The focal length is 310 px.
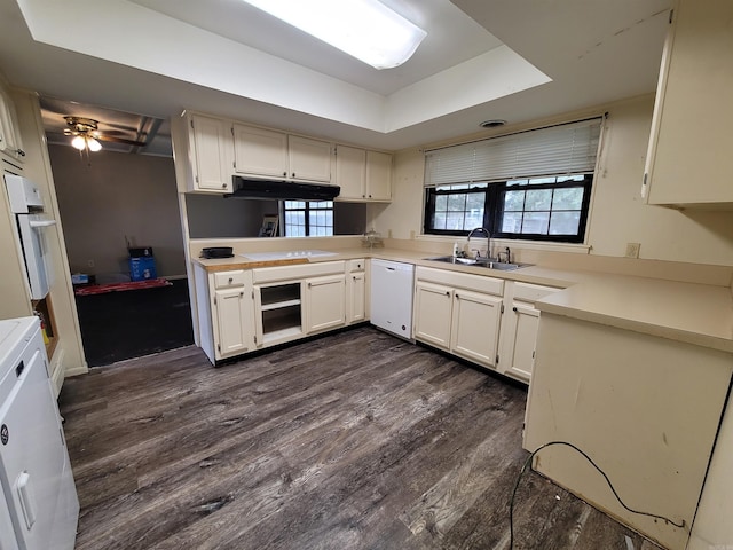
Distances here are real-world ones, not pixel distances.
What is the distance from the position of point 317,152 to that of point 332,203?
4.02 feet

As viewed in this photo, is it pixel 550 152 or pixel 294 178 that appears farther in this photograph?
pixel 294 178

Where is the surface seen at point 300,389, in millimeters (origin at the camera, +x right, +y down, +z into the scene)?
(-484, 837, 2240)

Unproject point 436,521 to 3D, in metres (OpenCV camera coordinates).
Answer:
(0.30, 1.04, 1.29)

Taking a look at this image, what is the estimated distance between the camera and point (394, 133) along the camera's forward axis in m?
2.92

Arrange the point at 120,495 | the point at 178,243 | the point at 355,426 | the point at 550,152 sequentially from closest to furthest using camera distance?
1. the point at 120,495
2. the point at 355,426
3. the point at 550,152
4. the point at 178,243

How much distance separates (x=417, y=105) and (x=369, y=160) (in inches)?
42.2

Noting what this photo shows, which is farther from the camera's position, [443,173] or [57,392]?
[443,173]

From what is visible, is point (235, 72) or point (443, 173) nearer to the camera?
point (235, 72)

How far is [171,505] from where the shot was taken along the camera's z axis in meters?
1.34

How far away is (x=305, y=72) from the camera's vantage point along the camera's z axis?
235 cm

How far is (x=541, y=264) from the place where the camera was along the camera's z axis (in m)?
2.55

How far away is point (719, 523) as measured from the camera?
0.92 m

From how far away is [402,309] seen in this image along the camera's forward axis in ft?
9.89

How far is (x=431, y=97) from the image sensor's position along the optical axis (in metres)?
2.46

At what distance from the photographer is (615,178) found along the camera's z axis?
2.16m

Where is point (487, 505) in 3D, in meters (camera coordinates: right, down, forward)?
(0.54, 1.03, 1.36)

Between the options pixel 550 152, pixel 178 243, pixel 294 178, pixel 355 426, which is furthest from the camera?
pixel 178 243

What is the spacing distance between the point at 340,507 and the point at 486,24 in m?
2.22

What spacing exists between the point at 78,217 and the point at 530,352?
6869mm

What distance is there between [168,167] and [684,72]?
271 inches

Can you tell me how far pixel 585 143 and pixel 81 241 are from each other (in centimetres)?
710

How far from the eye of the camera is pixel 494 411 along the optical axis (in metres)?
2.01
